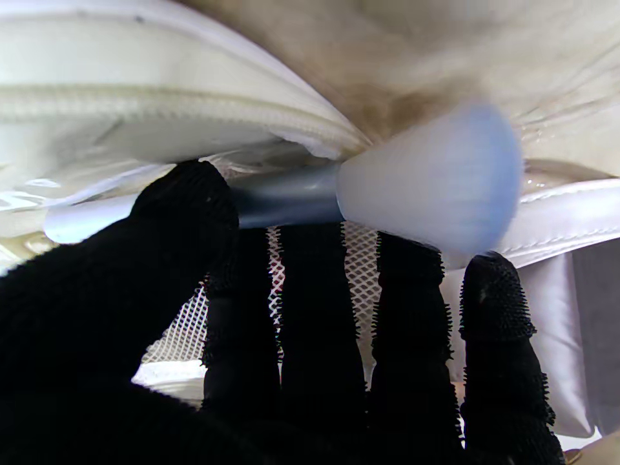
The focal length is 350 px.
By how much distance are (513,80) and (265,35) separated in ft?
0.181

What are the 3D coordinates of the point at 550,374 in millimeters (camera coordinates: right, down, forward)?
(249, 147, 341)

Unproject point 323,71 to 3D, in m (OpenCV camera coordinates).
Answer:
(0.003, -0.031, 0.069)

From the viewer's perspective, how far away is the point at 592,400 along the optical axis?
312 mm

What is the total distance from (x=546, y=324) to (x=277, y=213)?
1.218 feet

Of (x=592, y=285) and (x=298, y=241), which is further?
(x=592, y=285)

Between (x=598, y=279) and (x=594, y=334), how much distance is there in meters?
0.055

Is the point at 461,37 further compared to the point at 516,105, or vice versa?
the point at 516,105

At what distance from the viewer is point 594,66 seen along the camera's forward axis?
0.072 metres

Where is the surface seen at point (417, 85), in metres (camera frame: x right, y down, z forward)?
(0.023, -0.032, 0.075)

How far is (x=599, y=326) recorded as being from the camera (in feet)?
1.055

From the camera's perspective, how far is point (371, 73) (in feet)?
0.230

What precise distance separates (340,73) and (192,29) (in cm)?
2.8

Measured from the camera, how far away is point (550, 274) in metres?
0.361

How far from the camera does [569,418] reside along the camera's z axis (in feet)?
1.056

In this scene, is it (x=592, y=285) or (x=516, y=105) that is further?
(x=592, y=285)

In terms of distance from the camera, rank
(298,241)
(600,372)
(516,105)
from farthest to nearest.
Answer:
1. (600,372)
2. (298,241)
3. (516,105)

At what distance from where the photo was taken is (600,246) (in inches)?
13.22

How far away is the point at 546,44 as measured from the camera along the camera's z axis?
0.065 meters

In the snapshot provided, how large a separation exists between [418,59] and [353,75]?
0.042 ft

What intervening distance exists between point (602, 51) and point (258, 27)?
0.223 ft

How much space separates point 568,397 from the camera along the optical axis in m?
0.326

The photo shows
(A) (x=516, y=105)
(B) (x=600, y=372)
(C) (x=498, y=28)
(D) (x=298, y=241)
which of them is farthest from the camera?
(B) (x=600, y=372)
